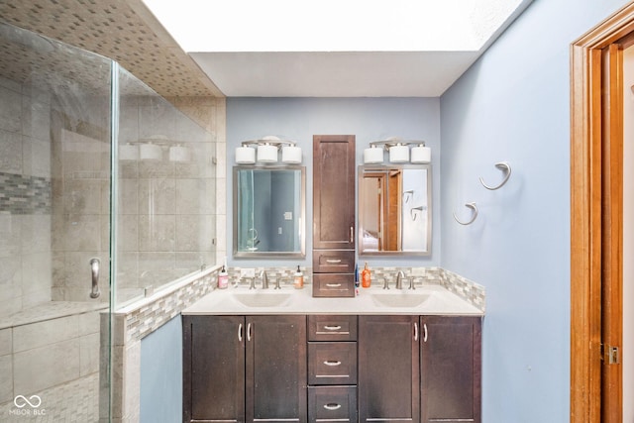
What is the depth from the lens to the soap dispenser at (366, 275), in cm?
217.0
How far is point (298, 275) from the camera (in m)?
2.160
